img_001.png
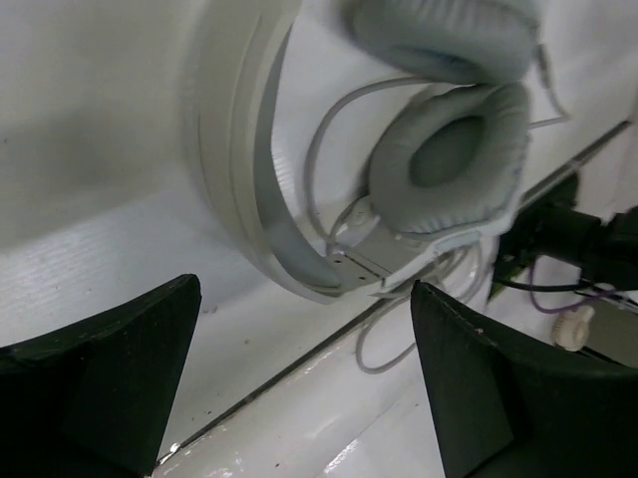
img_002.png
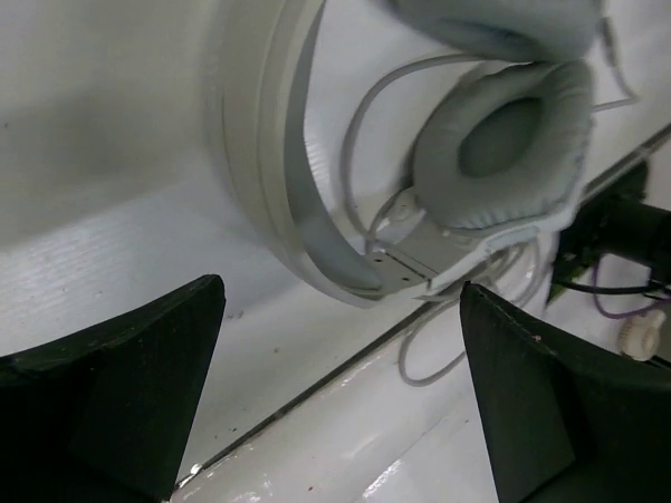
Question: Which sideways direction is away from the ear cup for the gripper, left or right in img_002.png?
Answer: left

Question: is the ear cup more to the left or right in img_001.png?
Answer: right

